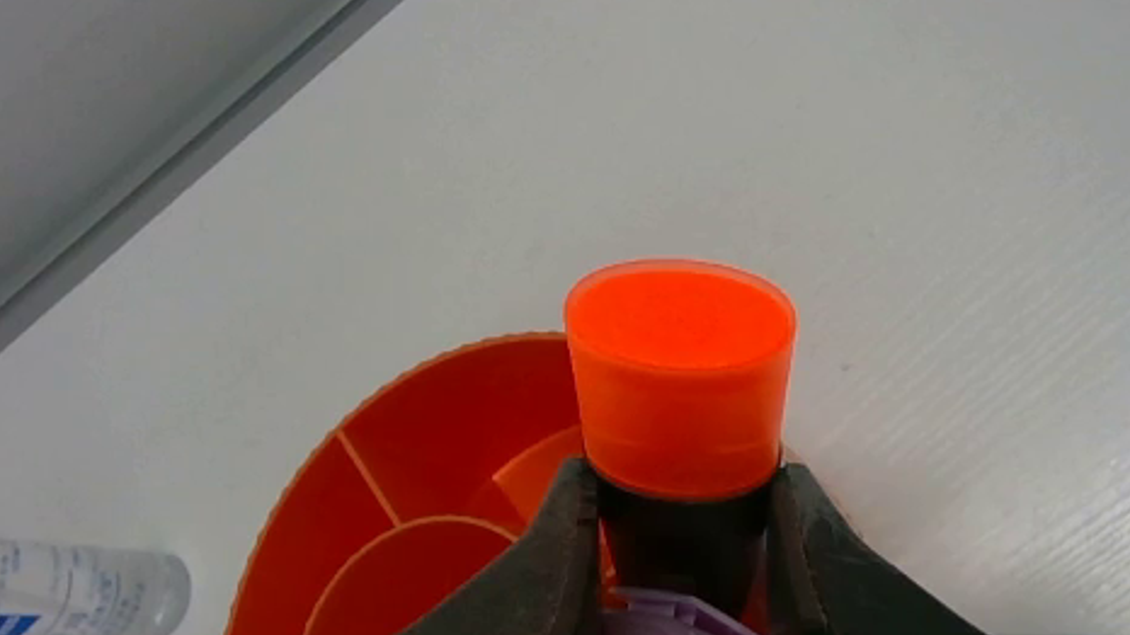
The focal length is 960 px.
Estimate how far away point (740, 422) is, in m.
0.122
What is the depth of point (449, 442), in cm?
22.0
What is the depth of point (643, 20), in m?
0.351
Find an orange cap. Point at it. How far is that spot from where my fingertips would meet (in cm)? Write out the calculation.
Where the fingertips would meet: pixel (693, 488), depth ≈ 14.9 cm
Orange cap: pixel (680, 342), depth ≈ 12.2 cm
Forward = object depth − fingertip depth = 12.2 − 14.9 = -2.7 cm
Right of the fingertips ≈ -0.1 cm
Down from the fingertips ≈ -2.3 cm
Distance = √(forward² + right² + down²) = √((-2.7)² + (-0.1)² + (-2.3)²) = 3.5 cm
